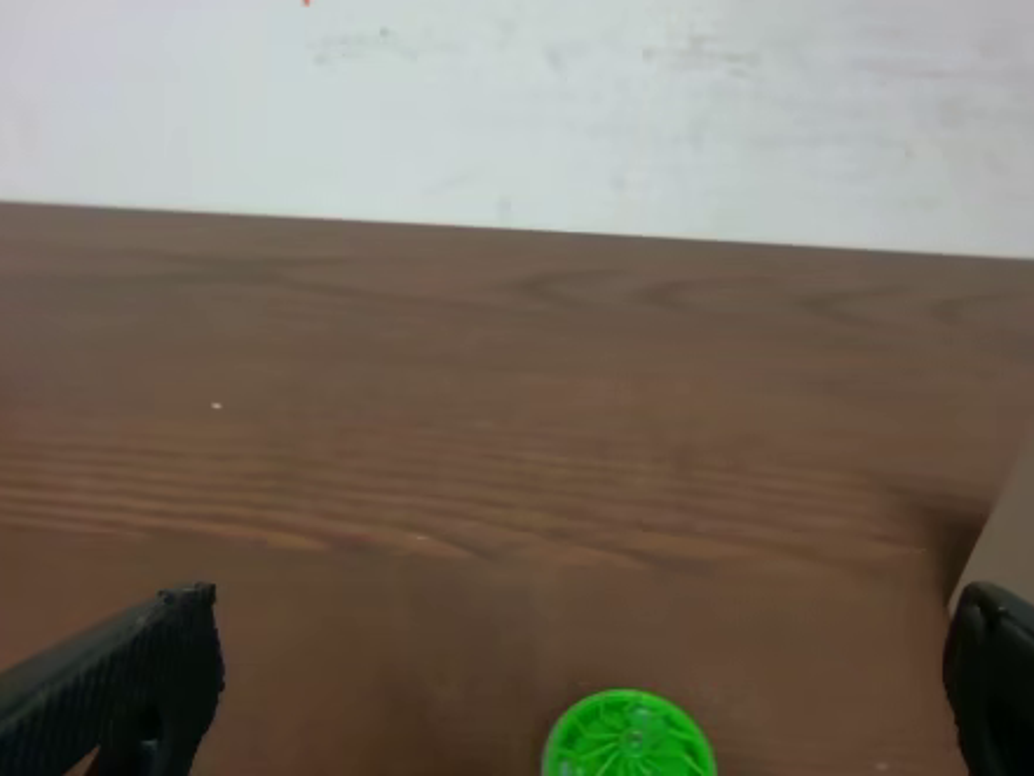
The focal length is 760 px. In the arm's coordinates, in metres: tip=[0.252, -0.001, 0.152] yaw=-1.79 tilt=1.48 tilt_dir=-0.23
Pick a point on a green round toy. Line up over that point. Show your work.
Green round toy: at (624, 737)
Going straight down, the gripper lands: below the image
Gap right in the image ≈ 0.025 m
Gap up in the image ≈ 0.071 m
Image right, in the arm's axes = (cos(yaw), sin(yaw)) = (cos(-1.79), sin(-1.79)) = (-0.217, -0.976)
Image up, in the arm's axes = (-sin(yaw), cos(yaw)) = (0.976, -0.217)
Move = gap right × image right + gap up × image up = 0.025 × (-0.217, -0.976) + 0.071 × (0.976, -0.217) = (0.064, -0.040) m
New position = tip + move = (0.252, -0.001) + (0.064, -0.040) = (0.316, -0.041) m
Distance to move = √(0.064² + (-0.040)²) = 0.075 m
Already lined up (within 0.02 m)? 0.075 ≥ 0.02, so no
